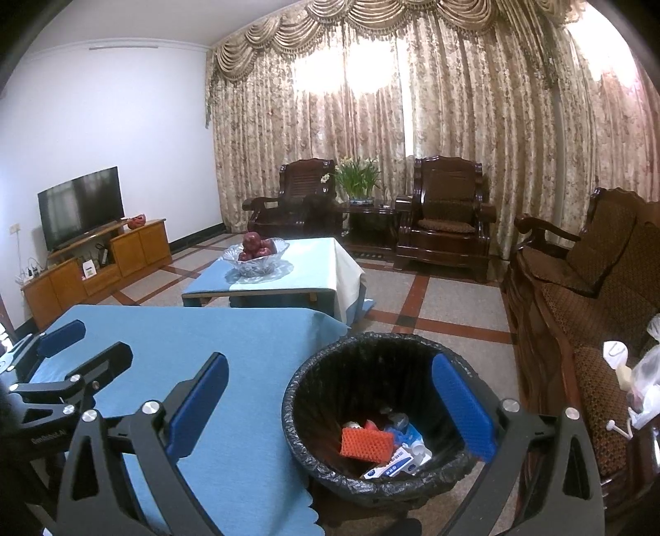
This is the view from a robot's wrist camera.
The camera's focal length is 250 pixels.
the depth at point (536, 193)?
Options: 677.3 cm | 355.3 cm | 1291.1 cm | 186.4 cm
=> 186.4 cm
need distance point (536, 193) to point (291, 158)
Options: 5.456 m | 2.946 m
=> 2.946 m
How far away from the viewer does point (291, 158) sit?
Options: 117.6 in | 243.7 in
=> 117.6 in
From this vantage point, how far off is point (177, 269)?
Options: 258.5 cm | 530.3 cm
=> 258.5 cm
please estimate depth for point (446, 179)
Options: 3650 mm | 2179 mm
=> 2179 mm
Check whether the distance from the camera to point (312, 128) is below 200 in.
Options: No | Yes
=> Yes
